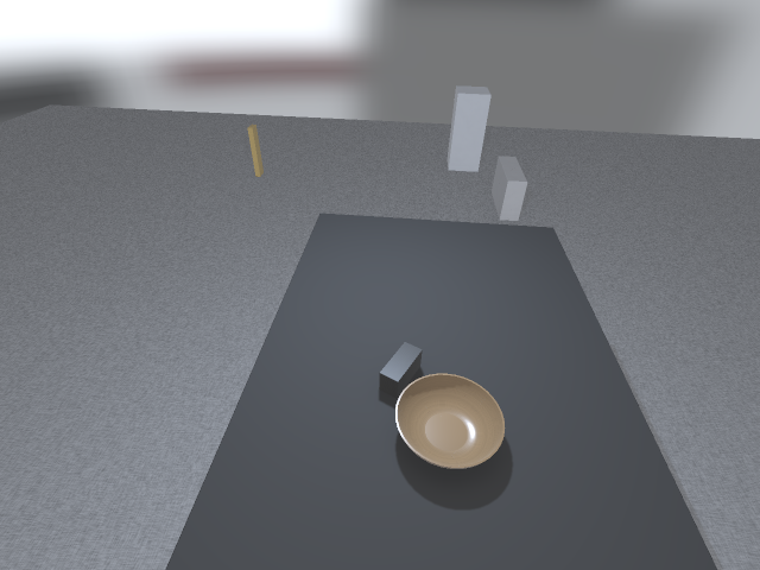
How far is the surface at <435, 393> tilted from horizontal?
44 degrees
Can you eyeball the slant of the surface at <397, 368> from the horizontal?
1 degree
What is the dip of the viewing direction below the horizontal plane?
38 degrees
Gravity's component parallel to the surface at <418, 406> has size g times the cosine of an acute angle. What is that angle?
52 degrees
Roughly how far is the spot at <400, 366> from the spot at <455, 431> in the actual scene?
5 inches
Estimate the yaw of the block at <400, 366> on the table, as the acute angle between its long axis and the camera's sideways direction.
58 degrees
